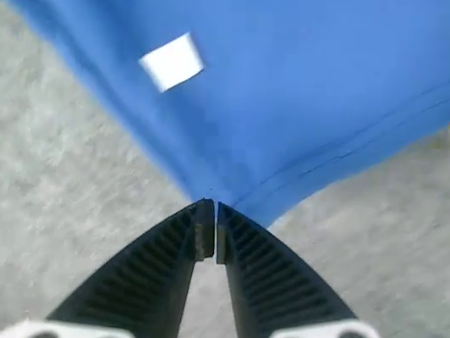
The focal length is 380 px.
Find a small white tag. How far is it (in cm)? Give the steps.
Position in the image: (172, 63)
Edge pixels: (150, 75), (196, 51)
Size in pixels = √((196 − 150)² + (75 − 51)²) = 52 px
Actual size ≈ 2.1 cm
Depth = focal length × actual size / size in pixels = 380 × 2.1 / 52 = 15.3 cm
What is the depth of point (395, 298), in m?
0.207
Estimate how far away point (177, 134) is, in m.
0.165
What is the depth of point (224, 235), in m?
0.123
